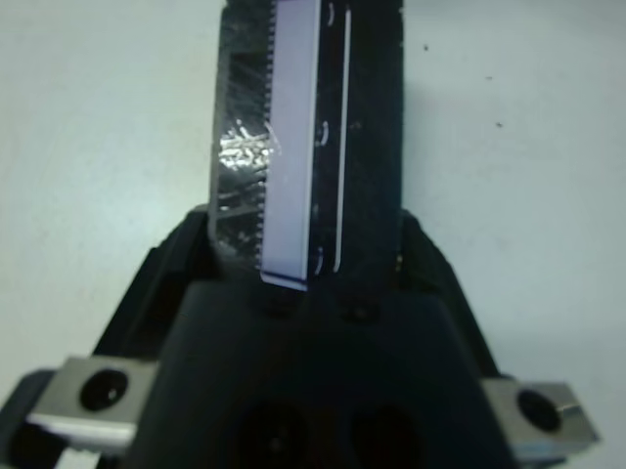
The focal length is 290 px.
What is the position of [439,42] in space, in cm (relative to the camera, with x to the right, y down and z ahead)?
(6.3, -8.7, 12.8)

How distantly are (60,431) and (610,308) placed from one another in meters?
0.171

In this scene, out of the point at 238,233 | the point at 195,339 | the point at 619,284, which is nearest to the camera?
the point at 195,339

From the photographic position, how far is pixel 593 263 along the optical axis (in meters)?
0.110

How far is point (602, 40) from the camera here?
0.421 ft

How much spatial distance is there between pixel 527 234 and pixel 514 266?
0.015m

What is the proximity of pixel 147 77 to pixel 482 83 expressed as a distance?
146 millimetres

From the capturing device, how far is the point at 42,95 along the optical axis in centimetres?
12.4

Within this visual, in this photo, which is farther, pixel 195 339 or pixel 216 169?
pixel 216 169

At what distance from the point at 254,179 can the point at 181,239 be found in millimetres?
28

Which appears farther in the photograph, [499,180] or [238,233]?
[499,180]

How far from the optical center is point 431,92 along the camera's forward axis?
0.124 meters

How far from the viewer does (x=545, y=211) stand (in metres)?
0.114

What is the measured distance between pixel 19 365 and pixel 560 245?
0.699ft

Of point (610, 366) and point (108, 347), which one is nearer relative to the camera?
point (108, 347)

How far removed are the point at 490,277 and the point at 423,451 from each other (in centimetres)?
9.3

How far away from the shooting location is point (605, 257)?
111 millimetres

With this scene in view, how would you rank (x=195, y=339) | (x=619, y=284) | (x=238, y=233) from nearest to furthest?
(x=195, y=339), (x=238, y=233), (x=619, y=284)

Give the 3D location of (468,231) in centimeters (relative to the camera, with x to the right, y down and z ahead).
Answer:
(6.6, -0.2, 11.3)

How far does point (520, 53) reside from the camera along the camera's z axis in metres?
0.127

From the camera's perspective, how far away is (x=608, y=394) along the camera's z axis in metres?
0.102

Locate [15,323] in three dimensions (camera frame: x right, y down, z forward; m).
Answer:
(-0.109, 0.034, 0.107)

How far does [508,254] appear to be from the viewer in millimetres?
111
